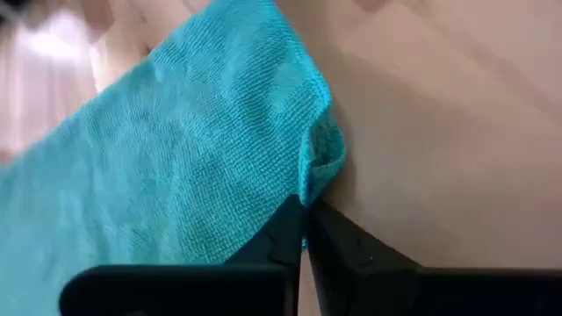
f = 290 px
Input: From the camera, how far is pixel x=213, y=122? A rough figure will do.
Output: about 13 cm
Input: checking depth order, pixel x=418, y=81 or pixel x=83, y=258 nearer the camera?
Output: pixel x=418, y=81
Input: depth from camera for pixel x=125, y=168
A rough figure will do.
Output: about 16 cm
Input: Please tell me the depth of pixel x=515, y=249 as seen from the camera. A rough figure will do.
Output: about 8 cm
